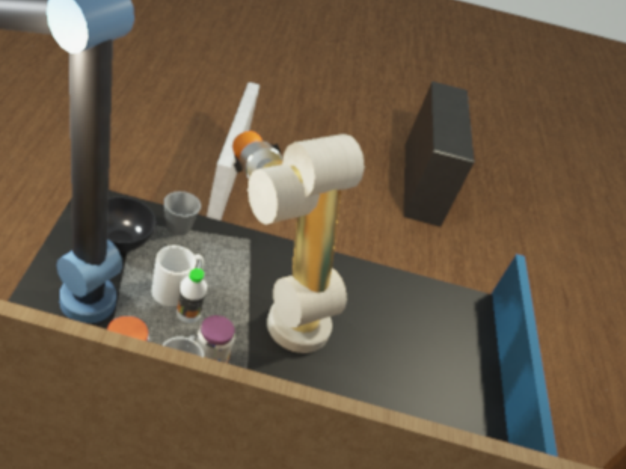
**Question:** depth of the cup @ x=181, y=207
A. 2.37 m B. 1.18 m C. 1.67 m
**Answer:** C.

**Question:** depth of the bowl @ x=128, y=223
A. 0.95 m B. 1.61 m
**Answer:** B.

**Question:** depth of point x=317, y=181
A. 1.27 m B. 4.68 m C. 2.44 m
**Answer:** A.

**Question:** depth of the bottle @ x=192, y=296
A. 0.66 m B. 2.06 m C. 0.96 m D. 1.41 m
**Answer:** D.

**Question:** depth of point x=32, y=220
A. 5.63 m B. 1.32 m C. 2.73 m D. 0.64 m
**Answer:** C.

**Question:** depth of point x=79, y=303
A. 0.25 m B. 0.79 m C. 0.45 m D. 1.38 m
**Answer:** D.

